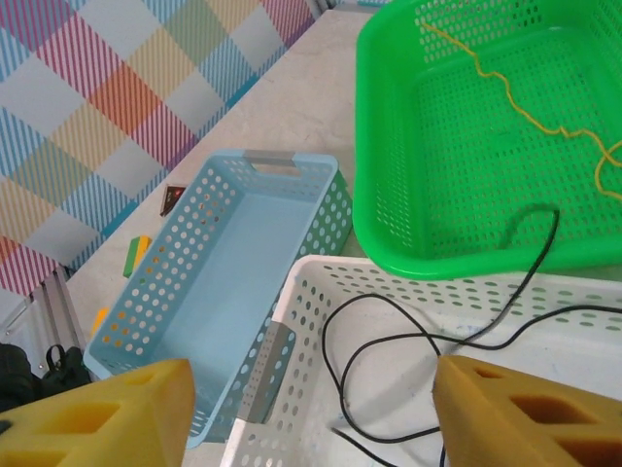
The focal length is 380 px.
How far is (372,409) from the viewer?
1.080 ft

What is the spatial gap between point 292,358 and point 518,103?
0.362 m

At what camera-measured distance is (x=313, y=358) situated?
0.361m

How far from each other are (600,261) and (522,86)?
0.908ft

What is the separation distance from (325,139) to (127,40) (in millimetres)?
369

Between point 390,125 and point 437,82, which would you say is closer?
point 390,125

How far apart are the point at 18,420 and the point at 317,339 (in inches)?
12.33

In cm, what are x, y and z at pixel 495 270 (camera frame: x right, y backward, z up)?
(12.5, -25.1, -2.4)

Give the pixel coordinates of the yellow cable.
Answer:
[505, 79]

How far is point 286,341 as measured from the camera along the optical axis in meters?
0.330

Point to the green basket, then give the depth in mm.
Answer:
(389, 146), 399 mm

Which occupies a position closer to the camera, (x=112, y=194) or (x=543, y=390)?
(x=543, y=390)

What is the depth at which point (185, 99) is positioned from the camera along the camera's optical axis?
2.326 ft

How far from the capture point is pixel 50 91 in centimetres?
58.1

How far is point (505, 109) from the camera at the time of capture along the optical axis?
0.421 metres

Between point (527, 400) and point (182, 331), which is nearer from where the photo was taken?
point (527, 400)

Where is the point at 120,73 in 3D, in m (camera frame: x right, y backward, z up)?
(-0.307, -0.626, 0.267)

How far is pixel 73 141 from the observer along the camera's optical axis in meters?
0.630

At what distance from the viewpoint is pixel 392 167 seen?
0.389 meters

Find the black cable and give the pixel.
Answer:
(428,335)
